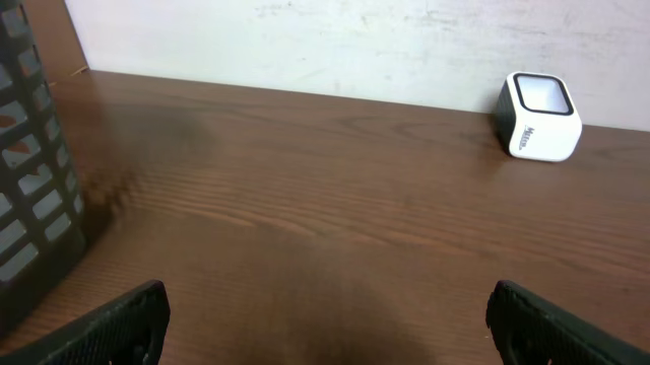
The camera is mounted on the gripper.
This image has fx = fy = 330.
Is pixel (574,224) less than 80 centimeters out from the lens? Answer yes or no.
Yes.

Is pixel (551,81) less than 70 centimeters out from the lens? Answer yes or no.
Yes.

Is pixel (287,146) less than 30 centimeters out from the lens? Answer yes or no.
No.

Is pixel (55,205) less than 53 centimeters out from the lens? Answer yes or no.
Yes.

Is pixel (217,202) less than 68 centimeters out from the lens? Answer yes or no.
Yes.

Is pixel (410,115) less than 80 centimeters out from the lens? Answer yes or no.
Yes.

